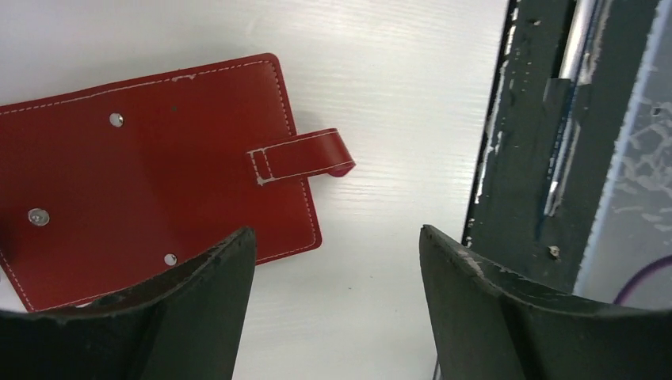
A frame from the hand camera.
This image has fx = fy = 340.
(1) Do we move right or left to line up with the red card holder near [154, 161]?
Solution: left
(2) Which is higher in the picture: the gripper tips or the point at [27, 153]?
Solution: the point at [27, 153]
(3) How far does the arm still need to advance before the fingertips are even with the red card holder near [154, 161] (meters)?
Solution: 0.034
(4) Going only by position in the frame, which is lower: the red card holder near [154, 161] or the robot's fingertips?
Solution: the robot's fingertips
